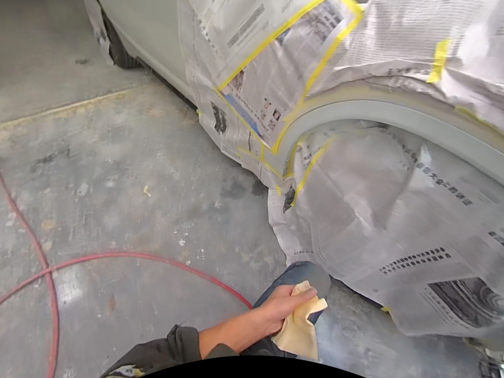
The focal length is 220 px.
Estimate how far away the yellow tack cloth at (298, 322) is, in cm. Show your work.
Endpoints: (308, 281), (281, 350)
Physical size ~ 15.4 cm
Size in the image = sqrt((308 - 281)**2 + (350 - 281)**2) = 74 px
Distance from the camera = focal length * physical size / size in the image = 220 * 15.4 / 74 = 45.8 cm
